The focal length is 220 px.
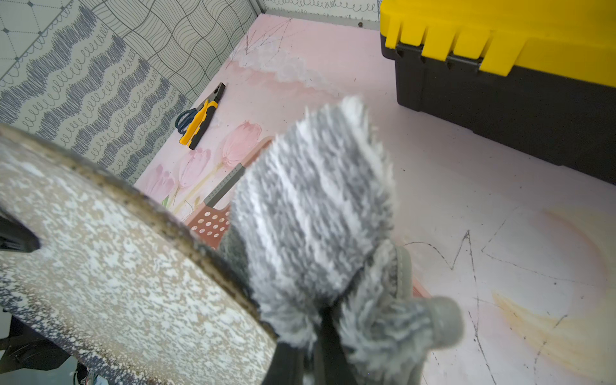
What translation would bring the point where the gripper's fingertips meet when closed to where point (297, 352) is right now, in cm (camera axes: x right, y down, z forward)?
(-0.3, -0.4, -3.0)

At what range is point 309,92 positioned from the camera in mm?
446

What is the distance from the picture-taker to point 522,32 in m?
0.17

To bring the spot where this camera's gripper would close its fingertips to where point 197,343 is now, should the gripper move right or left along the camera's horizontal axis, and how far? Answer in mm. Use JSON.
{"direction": "left", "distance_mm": 63}

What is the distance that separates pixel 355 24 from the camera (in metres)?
0.48

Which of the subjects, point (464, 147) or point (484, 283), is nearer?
point (484, 283)

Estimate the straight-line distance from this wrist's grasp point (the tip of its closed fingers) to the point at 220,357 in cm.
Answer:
6.6

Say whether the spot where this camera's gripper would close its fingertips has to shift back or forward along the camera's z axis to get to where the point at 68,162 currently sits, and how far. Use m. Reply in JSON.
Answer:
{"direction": "back", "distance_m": 0.030}

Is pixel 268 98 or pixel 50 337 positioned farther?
pixel 268 98

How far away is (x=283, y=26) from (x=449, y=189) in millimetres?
539

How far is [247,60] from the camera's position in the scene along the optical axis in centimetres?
56.7

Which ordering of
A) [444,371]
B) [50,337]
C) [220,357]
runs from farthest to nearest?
[444,371]
[50,337]
[220,357]

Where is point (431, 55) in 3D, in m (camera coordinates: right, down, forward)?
(0.128, -0.124, 0.217)

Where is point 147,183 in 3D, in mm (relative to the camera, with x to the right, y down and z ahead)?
(-400, -10, 547)

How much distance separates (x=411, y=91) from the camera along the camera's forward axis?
312 mm

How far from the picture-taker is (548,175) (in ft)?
0.84

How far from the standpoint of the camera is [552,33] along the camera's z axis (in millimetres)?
158

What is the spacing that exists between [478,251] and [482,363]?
107 millimetres

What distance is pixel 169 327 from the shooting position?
0.414ft

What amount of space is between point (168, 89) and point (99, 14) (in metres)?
0.17

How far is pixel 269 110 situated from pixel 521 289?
18.51 inches

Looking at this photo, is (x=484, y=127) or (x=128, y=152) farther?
(x=128, y=152)

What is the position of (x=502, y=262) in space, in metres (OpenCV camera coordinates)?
(0.224, 0.079, 0.244)

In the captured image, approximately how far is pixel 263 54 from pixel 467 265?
1.914 ft

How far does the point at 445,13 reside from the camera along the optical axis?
195 millimetres

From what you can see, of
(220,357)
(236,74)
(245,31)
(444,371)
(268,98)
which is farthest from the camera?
(245,31)

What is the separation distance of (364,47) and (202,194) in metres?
0.43
